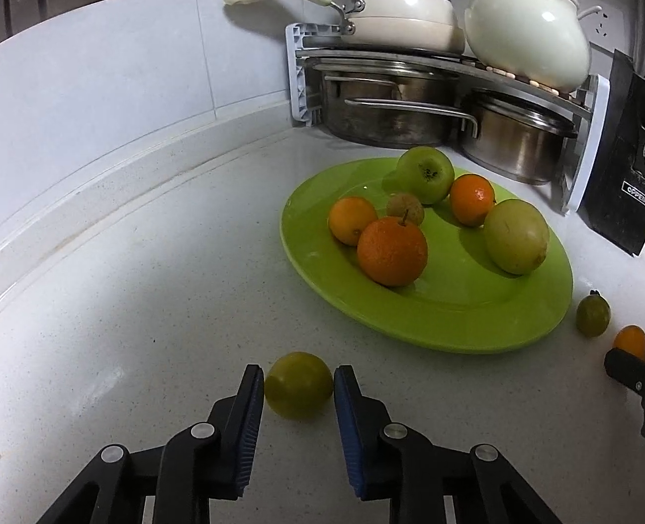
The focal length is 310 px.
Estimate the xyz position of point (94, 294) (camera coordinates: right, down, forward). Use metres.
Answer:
(-0.169, 0.020, 0.181)

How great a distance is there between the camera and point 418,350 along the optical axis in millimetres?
148

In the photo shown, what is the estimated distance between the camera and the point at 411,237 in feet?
0.52

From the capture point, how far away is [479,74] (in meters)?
0.24

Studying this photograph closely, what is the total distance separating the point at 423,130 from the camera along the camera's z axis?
35.0 cm

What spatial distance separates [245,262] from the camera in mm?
202

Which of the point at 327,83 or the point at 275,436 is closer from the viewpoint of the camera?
the point at 275,436

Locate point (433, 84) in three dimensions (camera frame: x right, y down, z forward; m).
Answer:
(0.136, -0.217, 0.309)

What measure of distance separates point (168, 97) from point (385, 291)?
323 mm

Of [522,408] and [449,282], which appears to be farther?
[449,282]

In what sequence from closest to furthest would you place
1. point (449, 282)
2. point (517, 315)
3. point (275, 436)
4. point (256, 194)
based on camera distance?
point (275, 436) → point (517, 315) → point (449, 282) → point (256, 194)

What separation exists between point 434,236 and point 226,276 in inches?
5.91

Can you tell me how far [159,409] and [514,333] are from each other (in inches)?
7.24

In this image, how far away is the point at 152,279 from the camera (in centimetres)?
19.2

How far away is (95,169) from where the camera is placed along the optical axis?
0.25 meters

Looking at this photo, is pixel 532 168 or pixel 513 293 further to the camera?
pixel 532 168

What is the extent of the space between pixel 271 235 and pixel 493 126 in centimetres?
29.3

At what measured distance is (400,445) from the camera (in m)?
0.06

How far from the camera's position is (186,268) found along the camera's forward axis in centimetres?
20.0

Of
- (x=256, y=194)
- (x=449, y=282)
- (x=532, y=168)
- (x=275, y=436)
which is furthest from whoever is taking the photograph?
(x=532, y=168)

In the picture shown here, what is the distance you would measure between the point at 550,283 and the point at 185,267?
25.2 centimetres

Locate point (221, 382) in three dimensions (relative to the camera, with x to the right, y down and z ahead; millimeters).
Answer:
(-49, 58, 135)

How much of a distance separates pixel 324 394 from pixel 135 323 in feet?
0.42
